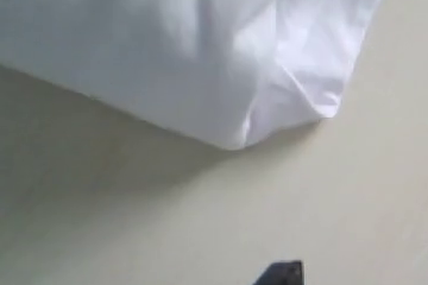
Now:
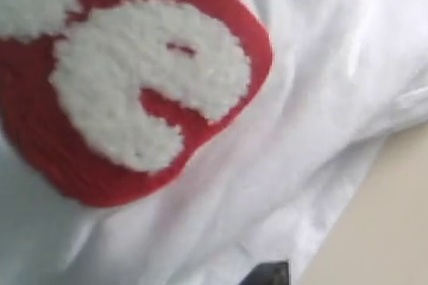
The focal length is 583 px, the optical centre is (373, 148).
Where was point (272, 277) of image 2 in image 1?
on the gripper
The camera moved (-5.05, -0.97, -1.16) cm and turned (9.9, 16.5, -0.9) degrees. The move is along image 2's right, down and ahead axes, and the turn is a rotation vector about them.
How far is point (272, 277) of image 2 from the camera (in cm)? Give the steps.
In image 1: it moves with the camera, so can't triangulate
Depth by eye ~ 10.5 cm
